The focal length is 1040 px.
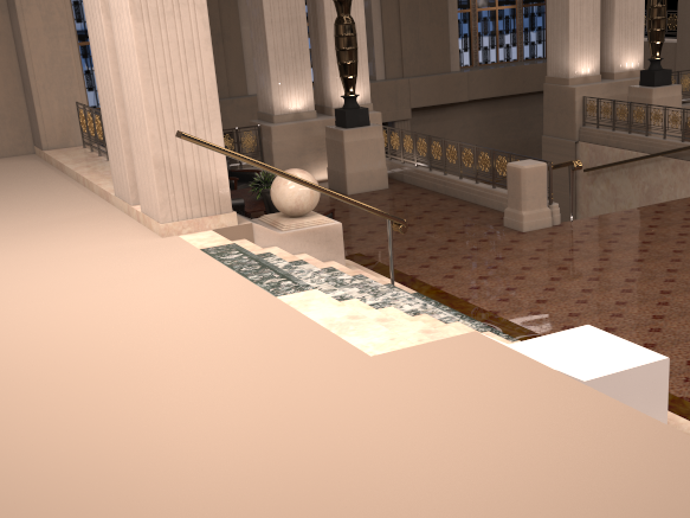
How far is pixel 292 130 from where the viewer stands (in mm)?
16942

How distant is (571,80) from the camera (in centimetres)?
1934

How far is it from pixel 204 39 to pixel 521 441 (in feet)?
19.3

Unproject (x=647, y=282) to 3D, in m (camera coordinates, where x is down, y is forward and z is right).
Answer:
(0.24, 10.66, 3.13)

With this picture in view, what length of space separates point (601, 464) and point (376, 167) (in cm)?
1172

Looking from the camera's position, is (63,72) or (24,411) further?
(63,72)

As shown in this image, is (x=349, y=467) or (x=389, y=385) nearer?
(x=349, y=467)

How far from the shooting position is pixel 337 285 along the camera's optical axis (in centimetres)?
892

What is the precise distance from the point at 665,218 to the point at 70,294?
7983 millimetres

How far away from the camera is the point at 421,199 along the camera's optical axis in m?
15.4

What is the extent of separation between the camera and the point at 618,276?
10.9 meters

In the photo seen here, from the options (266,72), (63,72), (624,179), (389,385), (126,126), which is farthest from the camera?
(624,179)

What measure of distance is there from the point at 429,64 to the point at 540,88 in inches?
125

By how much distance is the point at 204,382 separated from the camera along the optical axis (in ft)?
20.4

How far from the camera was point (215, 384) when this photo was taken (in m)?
6.16

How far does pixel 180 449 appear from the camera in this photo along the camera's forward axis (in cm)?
531

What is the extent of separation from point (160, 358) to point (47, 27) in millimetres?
9249

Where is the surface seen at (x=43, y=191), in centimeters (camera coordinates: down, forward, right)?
(-76, 1267, -352)

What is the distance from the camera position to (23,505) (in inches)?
191

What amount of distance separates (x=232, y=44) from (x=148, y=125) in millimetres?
14287

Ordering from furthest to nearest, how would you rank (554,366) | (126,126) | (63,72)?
(63,72), (126,126), (554,366)

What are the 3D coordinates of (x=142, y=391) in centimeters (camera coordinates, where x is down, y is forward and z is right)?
(78, 614, -118)

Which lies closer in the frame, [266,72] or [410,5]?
[266,72]
